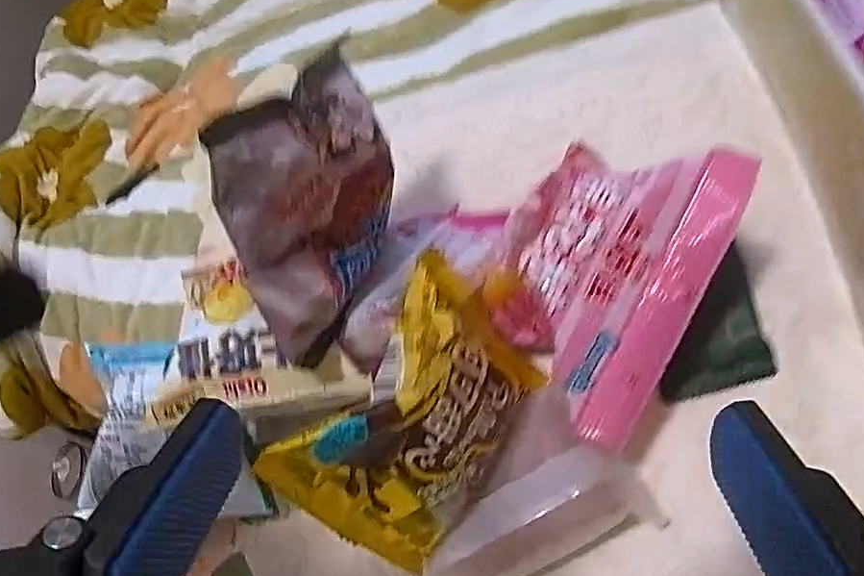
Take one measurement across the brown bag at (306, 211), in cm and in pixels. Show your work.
Physical span ≈ 7.6 cm
Edge pixels: (234, 245), (394, 172)
Span in pixels = √((394 − 234)² + (245 − 172)²) = 176 px
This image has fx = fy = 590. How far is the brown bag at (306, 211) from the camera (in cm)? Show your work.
Depth = focal length × physical span / span in pixels = 590 × 7.6 / 176 = 25.5 cm
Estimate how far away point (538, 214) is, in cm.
21.8
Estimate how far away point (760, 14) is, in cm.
23.4
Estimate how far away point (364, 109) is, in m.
0.25
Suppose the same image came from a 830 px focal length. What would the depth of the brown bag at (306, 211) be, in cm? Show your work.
Depth = focal length × physical span / span in pixels = 830 × 7.6 / 176 = 35.8 cm
